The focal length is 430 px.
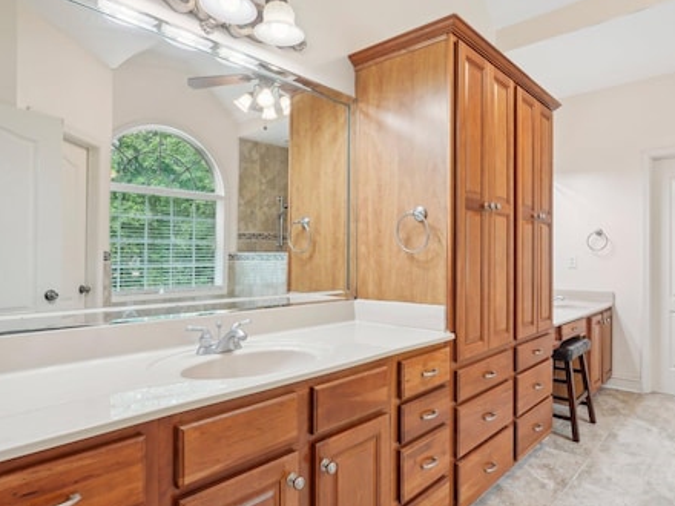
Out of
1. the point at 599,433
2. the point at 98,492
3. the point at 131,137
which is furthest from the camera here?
the point at 599,433

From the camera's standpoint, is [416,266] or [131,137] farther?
[416,266]

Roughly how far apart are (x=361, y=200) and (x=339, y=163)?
213 mm

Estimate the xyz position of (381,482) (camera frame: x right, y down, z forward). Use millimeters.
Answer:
(154, 774, 1432)

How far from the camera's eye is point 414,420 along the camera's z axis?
157 centimetres

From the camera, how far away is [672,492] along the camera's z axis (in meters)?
1.98

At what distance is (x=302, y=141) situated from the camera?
2.00m

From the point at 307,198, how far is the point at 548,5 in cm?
239

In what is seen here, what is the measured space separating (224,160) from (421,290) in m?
0.97

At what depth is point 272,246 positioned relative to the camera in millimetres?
1924

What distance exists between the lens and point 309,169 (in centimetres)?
203

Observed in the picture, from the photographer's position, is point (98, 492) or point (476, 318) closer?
point (98, 492)

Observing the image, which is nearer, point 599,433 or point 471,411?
point 471,411

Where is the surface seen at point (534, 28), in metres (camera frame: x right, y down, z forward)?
(1.46, -1.66, 3.02)

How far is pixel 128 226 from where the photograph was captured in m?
1.51

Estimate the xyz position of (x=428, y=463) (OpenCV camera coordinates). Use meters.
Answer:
(0.36, 0.82, 1.63)

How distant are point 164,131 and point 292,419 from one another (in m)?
1.09

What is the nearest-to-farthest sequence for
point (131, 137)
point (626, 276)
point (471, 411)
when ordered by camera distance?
1. point (131, 137)
2. point (471, 411)
3. point (626, 276)

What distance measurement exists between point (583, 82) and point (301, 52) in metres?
2.91

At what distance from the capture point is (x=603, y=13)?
272 centimetres

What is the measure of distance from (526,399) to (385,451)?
1.18 meters

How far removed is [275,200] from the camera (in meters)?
1.93

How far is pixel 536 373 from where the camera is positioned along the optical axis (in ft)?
7.62
